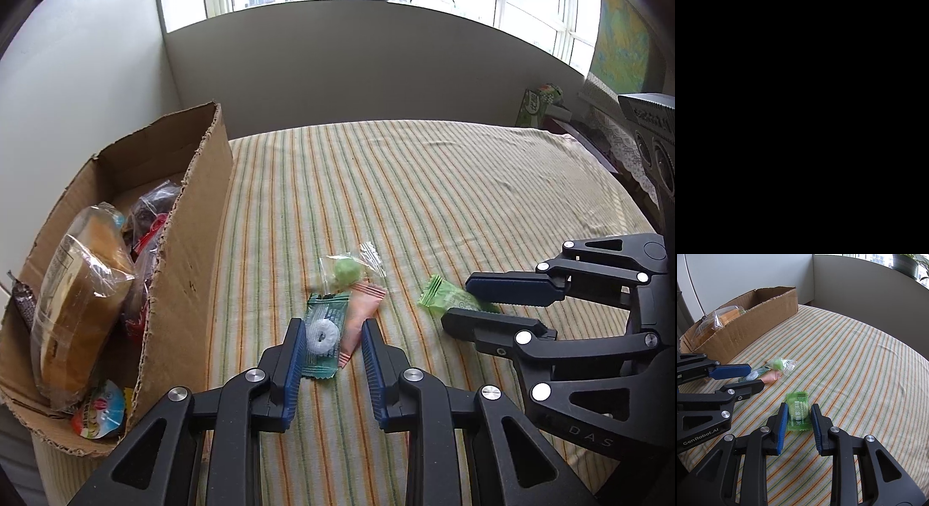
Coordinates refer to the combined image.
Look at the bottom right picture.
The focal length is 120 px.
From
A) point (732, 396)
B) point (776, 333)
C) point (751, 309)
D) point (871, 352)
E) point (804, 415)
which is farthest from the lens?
point (776, 333)

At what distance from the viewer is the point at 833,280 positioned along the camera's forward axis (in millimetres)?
468

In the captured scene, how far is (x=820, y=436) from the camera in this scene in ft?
0.25

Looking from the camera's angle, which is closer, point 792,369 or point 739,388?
point 739,388

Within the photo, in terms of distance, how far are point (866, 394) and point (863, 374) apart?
30mm

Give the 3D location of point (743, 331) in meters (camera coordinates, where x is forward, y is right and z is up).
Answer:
(0.159, -0.093, 0.076)

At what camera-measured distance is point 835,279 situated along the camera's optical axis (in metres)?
0.46

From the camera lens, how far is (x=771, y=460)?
95 mm

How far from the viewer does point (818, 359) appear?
0.17 meters

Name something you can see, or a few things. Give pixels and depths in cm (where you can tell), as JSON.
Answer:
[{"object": "potted plant", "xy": [905, 264]}, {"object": "green packet", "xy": [798, 415], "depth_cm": 11.7}]

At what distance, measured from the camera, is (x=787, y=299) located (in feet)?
0.64

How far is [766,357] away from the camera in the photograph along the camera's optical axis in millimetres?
172

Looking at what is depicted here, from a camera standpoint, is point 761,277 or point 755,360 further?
point 761,277

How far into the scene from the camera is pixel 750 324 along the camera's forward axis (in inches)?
6.39

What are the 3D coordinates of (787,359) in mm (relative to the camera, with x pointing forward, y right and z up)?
(168, -22, 29)

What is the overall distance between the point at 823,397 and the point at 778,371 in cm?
6.6

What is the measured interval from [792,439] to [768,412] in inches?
1.53

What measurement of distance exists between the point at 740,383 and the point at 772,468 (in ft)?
0.31
